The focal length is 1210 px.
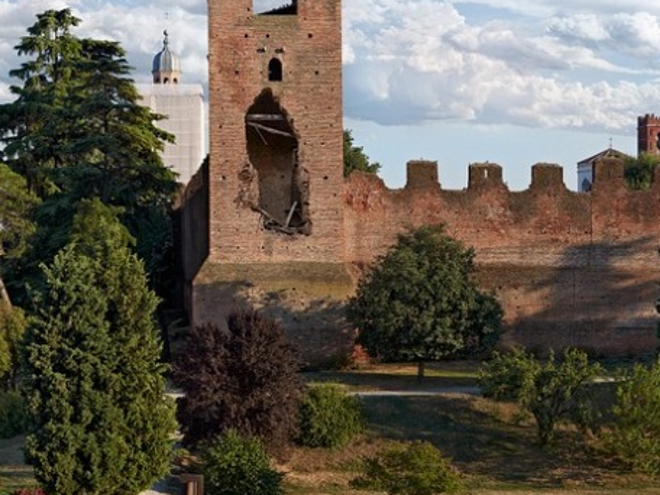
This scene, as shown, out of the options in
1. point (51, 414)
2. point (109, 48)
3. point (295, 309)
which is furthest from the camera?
point (109, 48)

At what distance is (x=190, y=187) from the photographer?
1568 inches

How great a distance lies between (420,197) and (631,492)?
1335 centimetres

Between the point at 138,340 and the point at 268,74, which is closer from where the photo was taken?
the point at 138,340

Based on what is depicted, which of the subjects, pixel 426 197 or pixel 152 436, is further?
pixel 426 197

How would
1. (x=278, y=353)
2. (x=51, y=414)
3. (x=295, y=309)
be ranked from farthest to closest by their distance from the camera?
(x=295, y=309) > (x=278, y=353) > (x=51, y=414)

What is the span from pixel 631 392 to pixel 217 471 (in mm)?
9710

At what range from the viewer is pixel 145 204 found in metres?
40.3

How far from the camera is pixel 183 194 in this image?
139 feet

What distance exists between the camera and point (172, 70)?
7917 centimetres

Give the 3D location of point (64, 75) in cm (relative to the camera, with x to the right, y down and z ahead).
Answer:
(-970, -626, 4411)

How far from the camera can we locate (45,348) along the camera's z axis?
20978 millimetres

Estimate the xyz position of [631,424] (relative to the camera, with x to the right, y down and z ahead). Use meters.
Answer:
(6.81, 4.00, 27.40)

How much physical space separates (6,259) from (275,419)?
15637 millimetres

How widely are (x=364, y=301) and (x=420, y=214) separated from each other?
5165mm

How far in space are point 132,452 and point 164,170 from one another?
20.4 meters

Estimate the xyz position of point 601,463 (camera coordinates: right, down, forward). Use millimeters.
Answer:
(6365, 5076, 28479)

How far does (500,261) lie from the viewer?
37710mm

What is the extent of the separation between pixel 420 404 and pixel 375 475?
6.41 meters

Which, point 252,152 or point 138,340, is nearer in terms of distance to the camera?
point 138,340

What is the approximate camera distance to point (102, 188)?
130 feet

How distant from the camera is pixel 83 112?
40.6 metres

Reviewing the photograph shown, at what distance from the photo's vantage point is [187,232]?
39.3 metres
